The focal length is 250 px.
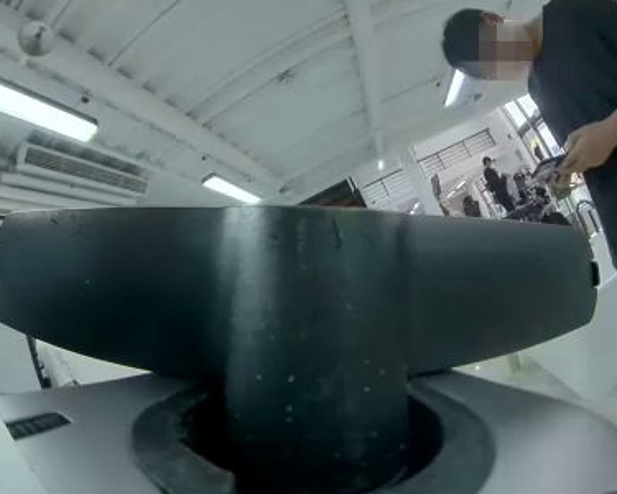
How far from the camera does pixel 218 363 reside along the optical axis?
75 mm

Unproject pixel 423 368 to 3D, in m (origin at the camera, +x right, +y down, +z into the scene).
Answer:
(0.038, 0.041, 0.075)

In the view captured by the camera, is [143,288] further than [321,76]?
No

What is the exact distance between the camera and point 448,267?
7.8cm

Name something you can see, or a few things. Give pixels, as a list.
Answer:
- nozzle (290, 298)

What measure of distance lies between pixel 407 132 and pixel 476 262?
14.383 feet

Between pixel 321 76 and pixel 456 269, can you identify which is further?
pixel 321 76

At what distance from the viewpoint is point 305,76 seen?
2.021 meters

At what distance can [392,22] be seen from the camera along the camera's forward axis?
1718 millimetres

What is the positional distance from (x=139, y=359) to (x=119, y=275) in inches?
1.16

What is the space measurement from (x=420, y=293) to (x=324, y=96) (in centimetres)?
280.9

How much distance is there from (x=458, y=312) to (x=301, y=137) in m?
3.180

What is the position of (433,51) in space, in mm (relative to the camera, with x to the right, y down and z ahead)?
(1457, -2253, 2223)

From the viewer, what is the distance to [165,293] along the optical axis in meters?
0.076

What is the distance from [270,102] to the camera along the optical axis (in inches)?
85.99

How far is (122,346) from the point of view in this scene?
0.241 feet

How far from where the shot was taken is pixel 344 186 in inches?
182.95

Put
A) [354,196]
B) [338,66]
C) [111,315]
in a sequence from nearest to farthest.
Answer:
1. [111,315]
2. [338,66]
3. [354,196]
